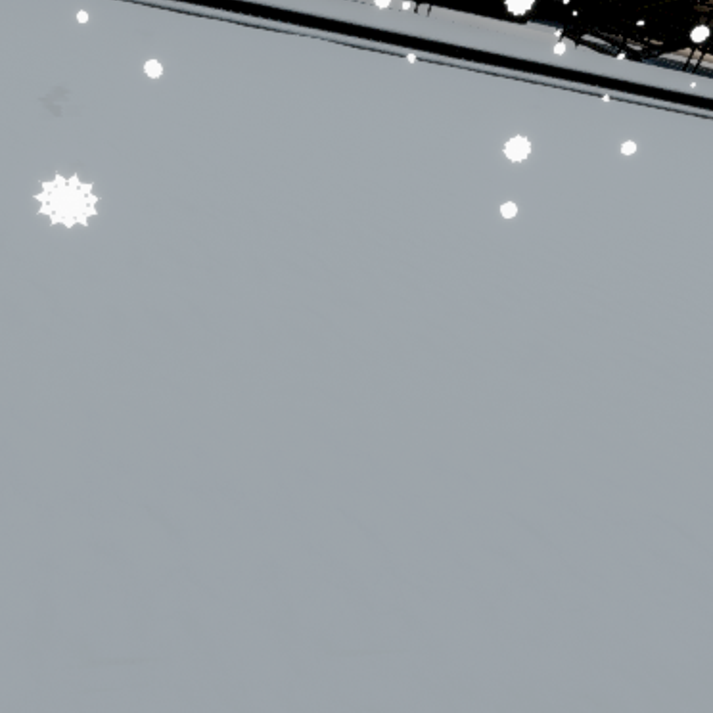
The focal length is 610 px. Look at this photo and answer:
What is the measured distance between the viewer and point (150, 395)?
7.73 ft

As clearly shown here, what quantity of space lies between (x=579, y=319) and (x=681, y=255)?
1.83 meters

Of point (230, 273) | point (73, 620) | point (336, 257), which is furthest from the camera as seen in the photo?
point (336, 257)

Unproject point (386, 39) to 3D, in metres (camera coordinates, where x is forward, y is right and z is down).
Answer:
(9.53, 0.46, -4.95)

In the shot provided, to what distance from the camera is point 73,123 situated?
441 cm

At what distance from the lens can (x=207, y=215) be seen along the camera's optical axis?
3.67 meters

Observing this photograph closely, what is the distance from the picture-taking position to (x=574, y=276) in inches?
163

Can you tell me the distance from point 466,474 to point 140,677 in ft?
4.40

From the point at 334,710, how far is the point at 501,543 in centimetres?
84

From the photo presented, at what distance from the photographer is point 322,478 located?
2.24m

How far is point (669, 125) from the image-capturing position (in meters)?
9.51

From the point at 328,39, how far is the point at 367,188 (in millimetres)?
5656

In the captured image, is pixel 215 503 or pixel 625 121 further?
pixel 625 121

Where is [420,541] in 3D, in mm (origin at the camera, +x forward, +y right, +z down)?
(2098, 217, 628)

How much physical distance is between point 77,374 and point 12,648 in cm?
108

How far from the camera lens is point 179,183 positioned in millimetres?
3953

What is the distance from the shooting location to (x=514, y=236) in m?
4.47

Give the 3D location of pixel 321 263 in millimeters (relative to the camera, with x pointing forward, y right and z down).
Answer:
(3493, -205, -532)

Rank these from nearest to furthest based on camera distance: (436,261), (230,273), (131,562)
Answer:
1. (131,562)
2. (230,273)
3. (436,261)

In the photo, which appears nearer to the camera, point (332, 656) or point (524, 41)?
point (332, 656)

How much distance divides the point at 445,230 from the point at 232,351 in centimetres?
215

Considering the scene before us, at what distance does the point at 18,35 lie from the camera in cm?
593
